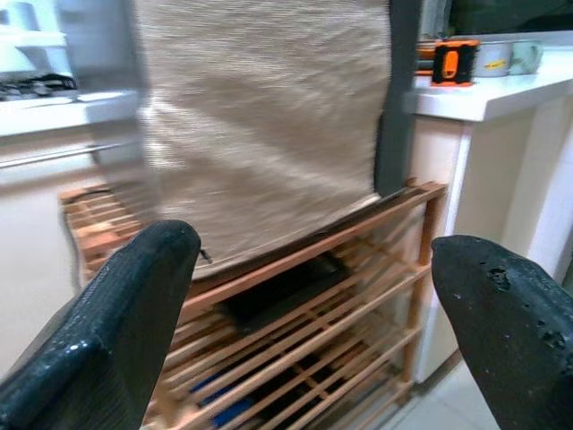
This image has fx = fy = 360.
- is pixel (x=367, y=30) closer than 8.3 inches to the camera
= No.
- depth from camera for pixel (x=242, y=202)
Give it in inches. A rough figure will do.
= 17
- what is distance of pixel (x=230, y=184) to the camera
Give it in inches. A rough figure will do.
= 16
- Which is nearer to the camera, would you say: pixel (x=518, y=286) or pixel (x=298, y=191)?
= pixel (x=518, y=286)
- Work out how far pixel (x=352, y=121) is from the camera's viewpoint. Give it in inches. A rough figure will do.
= 20
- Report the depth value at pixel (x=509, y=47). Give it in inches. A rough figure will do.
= 33
